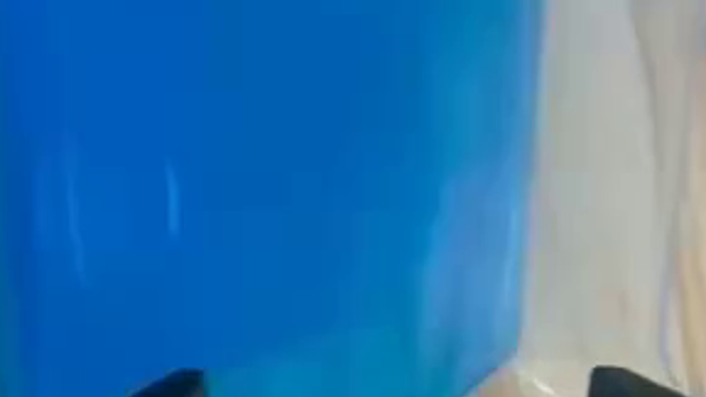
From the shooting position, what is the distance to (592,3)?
0.291 metres

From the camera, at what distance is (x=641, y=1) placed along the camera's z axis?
0.298 m

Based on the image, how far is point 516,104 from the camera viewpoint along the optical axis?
271 millimetres

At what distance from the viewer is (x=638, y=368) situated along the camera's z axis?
32.7 cm

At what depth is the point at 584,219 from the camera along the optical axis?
305mm

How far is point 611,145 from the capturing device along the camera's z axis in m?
0.304

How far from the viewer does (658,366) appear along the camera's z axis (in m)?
0.330
